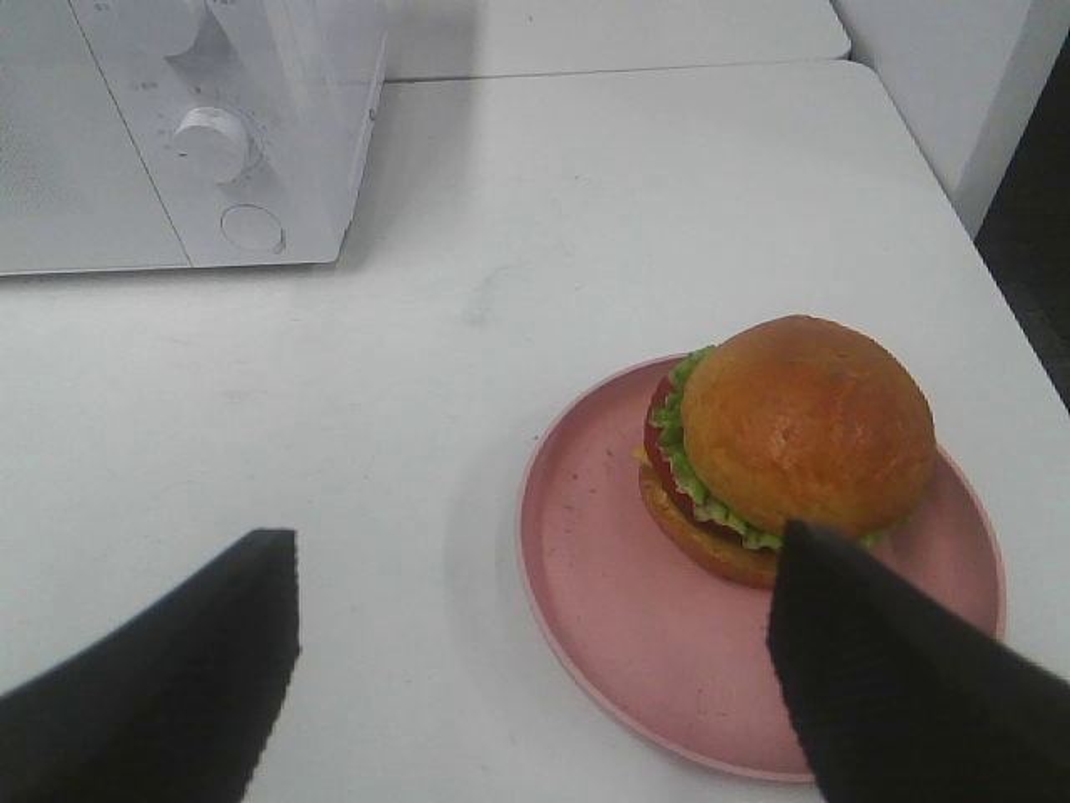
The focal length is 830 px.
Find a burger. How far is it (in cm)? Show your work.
Position in the image: (803, 427)
Edges: (647, 506), (918, 390)
Size in the image = √((918 - 647)² + (506 - 390)²) = 295 px
Actual size ≈ 12.5 cm
Distance from the camera = focal length × actual size / size in the image = 830 × 12.5 / 295 = 35.2 cm
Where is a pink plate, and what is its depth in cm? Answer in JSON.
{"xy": [619, 621], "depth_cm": 37.1}
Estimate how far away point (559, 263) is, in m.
0.54
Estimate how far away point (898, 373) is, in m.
0.34
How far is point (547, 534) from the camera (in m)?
0.40
